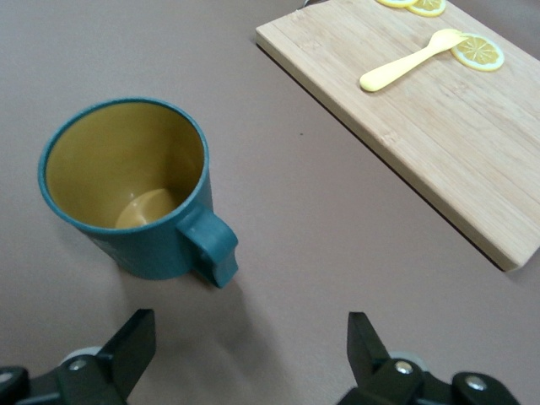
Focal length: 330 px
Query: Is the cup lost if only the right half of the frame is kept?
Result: yes
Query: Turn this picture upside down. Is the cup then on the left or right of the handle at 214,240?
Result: right
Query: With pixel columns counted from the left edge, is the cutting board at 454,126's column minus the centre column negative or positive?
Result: positive
